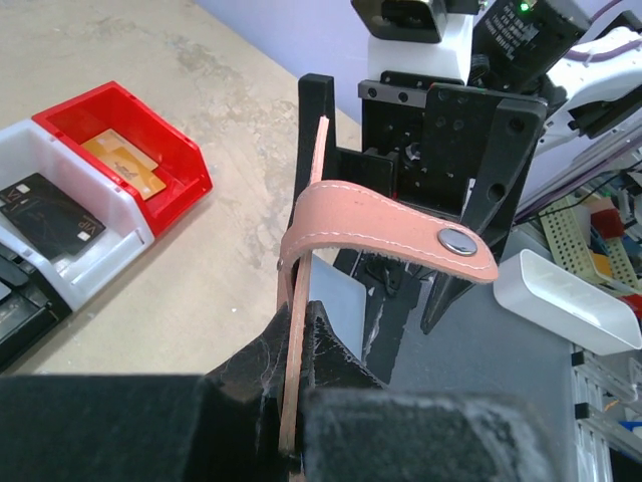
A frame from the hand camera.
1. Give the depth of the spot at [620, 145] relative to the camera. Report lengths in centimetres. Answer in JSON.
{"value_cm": 72.1}
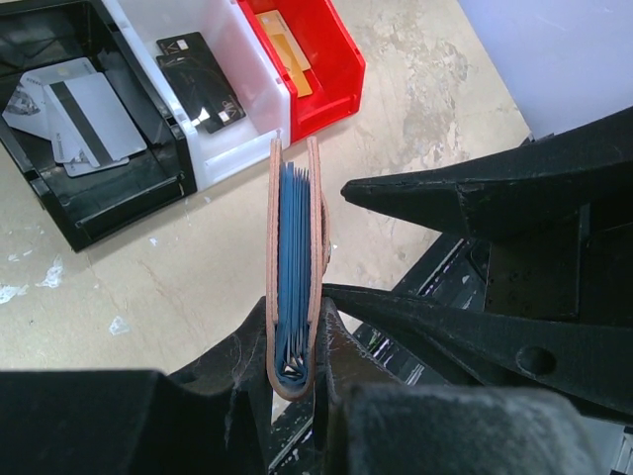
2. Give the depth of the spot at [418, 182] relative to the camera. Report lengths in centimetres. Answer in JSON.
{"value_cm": 14.6}
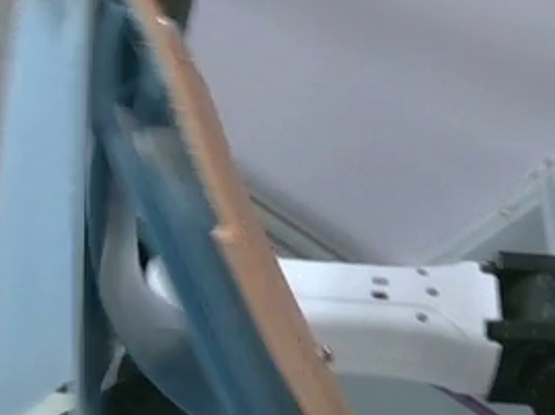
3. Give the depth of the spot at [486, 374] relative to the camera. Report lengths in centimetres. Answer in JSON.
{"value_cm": 43.7}
